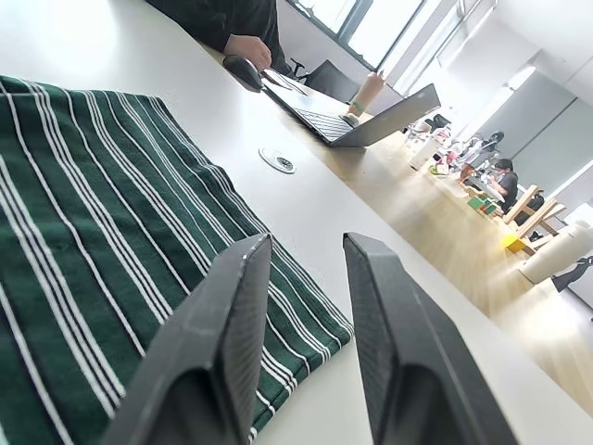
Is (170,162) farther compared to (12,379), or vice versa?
(170,162)

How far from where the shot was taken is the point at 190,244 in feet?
0.68

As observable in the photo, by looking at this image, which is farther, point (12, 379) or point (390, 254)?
point (12, 379)

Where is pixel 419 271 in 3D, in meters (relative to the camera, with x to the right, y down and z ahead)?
(0.182, 0.058, 0.433)

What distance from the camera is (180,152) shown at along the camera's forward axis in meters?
0.29

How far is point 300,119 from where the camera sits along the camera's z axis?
2.238 feet

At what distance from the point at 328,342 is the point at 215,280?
0.17 meters

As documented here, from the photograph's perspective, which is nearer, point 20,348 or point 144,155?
point 20,348

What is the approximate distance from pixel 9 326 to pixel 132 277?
2.16 inches

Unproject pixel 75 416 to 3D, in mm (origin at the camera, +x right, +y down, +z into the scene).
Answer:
(-93, 75, 114)

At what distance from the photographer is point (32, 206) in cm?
16.1

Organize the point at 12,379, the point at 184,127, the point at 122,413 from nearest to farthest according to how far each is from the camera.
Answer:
the point at 122,413
the point at 12,379
the point at 184,127

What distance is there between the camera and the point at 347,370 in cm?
21.3

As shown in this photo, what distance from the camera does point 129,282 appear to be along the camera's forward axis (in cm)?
16.2

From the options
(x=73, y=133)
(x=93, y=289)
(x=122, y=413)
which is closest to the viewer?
(x=122, y=413)

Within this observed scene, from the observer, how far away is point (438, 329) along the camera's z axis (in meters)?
0.06

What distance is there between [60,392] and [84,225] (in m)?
0.09

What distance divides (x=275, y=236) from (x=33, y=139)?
0.19 metres

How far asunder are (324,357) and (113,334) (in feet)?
0.44

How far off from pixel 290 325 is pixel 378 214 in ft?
1.16

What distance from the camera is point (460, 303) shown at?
42.3cm

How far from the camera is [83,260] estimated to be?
6.13 inches

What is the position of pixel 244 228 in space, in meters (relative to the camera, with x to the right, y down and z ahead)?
(-0.052, -0.005, 0.261)
